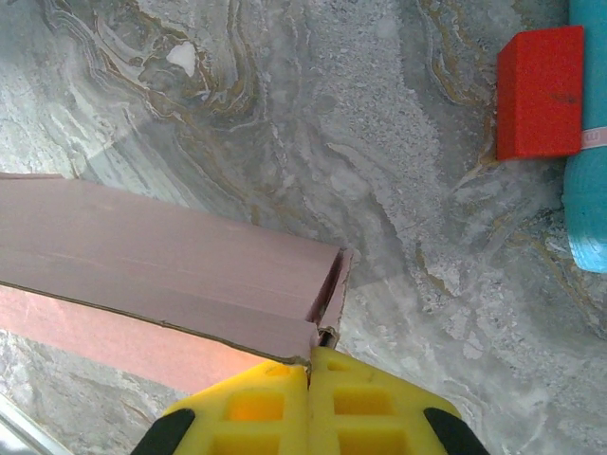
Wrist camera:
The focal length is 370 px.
Prompt: Which lateral direction should the end effector move to get clear of the teal tube?
1: right 2: left
Response: 2

Prompt: Should the red block at x=541, y=63 be slid right or left to be centred horizontally, assuming the camera doesn't move?
1: left 2: right
Response: 1

Prompt: To head to the teal tube, should the red block at x=541, y=63 move down or up in the image?
1: down 2: up
Response: 1

